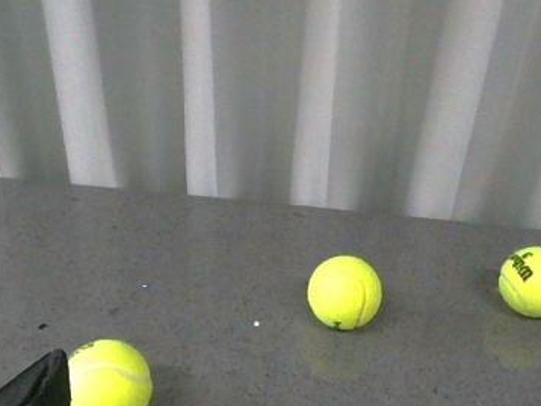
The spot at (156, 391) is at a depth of 459 mm.
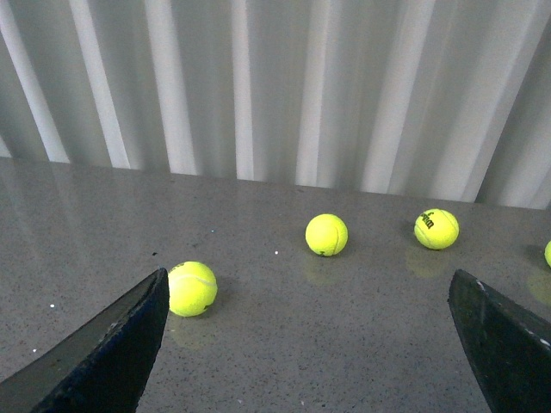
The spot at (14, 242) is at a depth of 541 mm.
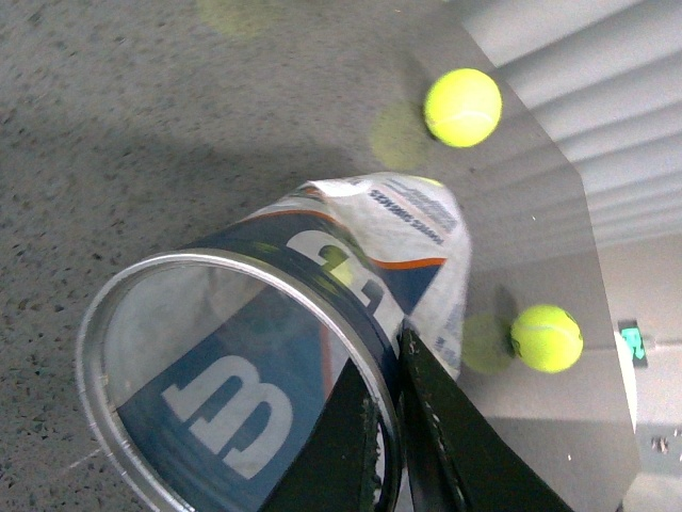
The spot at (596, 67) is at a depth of 609 mm.
